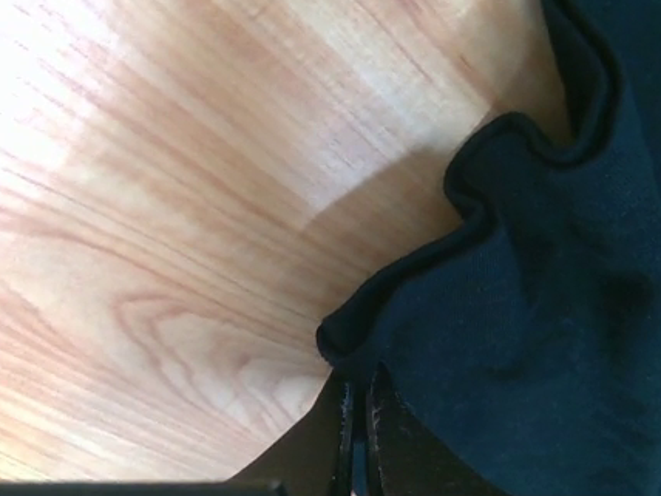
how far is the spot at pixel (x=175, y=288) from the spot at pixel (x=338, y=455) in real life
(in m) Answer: 0.057 m.
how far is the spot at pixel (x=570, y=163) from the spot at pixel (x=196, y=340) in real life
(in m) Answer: 0.091 m.
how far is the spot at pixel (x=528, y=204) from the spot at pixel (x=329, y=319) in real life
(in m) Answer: 0.053 m.
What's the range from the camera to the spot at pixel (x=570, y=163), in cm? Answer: 13.1 cm.
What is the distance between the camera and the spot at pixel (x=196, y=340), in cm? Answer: 13.5 cm.
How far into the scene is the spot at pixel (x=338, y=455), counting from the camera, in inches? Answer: 3.5 in.
